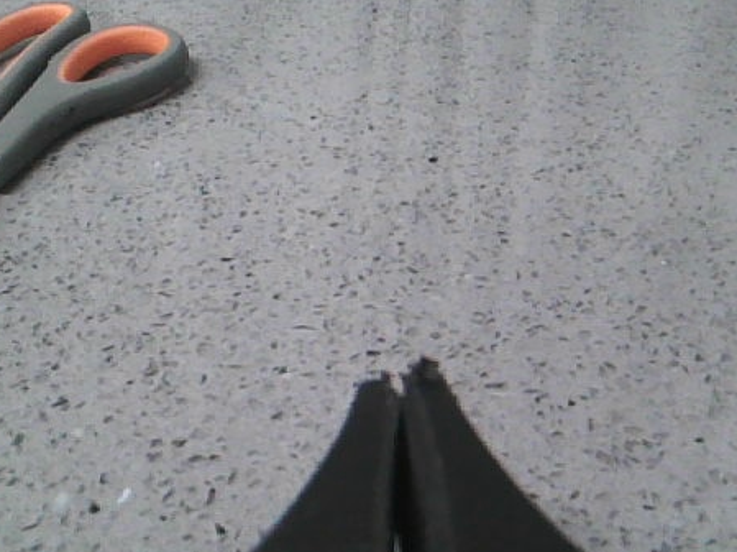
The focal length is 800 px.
**Do you think pixel (x=388, y=253) or pixel (x=555, y=9) is closer to the camera? Tell me briefly.**
Pixel (x=388, y=253).

**Do you think pixel (x=549, y=28) or pixel (x=329, y=403) is closer to the camera? Tell me briefly.**
Pixel (x=329, y=403).

**Do you think pixel (x=402, y=508) or pixel (x=531, y=64) is closer to the camera? Tell me briefly.**
Pixel (x=402, y=508).

